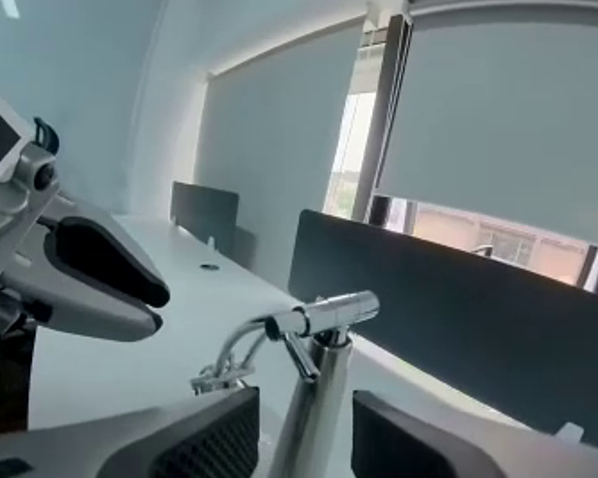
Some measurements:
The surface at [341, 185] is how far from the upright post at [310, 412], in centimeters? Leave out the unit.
88.5

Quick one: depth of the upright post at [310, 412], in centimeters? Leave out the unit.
11.9

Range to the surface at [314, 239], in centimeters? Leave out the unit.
66.9

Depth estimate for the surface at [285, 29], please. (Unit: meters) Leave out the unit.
1.045

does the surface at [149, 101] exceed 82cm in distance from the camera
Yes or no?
yes

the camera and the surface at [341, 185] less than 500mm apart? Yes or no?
no

